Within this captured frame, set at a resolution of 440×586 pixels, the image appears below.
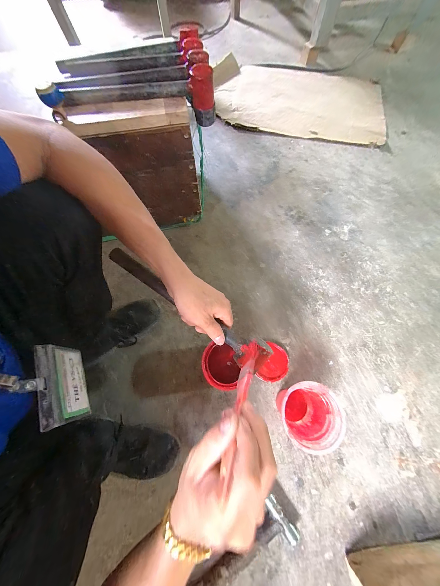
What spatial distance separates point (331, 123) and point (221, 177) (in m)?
0.58

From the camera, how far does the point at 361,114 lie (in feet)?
2.81

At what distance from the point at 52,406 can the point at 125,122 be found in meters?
0.50

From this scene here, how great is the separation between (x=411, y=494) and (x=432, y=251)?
2.247 feet

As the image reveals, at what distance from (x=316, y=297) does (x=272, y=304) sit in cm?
13.7

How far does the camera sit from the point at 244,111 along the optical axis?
91.0 cm

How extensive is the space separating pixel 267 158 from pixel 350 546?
3.837 feet

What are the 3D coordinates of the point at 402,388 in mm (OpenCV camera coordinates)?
(468, 246, 484)

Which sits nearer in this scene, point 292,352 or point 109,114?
point 109,114

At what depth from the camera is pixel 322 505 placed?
0.41 meters

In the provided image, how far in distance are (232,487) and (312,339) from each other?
47.4cm

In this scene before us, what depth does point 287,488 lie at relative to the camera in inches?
16.41

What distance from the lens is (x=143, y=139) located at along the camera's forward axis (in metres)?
0.41

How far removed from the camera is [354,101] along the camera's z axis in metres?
0.89

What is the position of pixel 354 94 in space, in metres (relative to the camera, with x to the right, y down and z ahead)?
(0.644, -0.954, 0.908)

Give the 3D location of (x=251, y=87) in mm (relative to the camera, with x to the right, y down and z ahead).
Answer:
(158, -1016, 935)

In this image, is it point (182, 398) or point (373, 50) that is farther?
point (373, 50)

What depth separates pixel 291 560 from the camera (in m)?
0.38

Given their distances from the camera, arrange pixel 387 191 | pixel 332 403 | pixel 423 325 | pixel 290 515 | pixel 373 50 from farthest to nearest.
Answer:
pixel 373 50 → pixel 387 191 → pixel 423 325 → pixel 290 515 → pixel 332 403

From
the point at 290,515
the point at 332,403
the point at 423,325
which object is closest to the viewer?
the point at 332,403

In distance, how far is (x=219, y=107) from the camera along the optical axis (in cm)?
90.4

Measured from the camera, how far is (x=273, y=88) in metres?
0.95

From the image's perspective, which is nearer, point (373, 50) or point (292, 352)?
point (292, 352)
